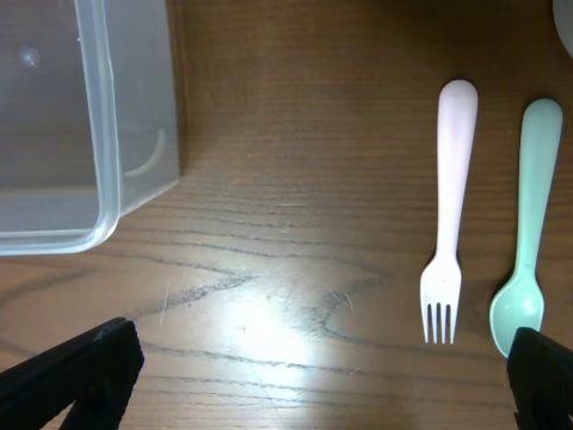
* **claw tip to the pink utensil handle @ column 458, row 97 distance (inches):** 7.1
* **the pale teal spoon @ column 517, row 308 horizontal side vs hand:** right
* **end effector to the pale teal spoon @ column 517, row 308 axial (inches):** 5.0
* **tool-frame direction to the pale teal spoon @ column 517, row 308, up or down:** down
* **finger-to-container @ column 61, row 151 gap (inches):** 9.1
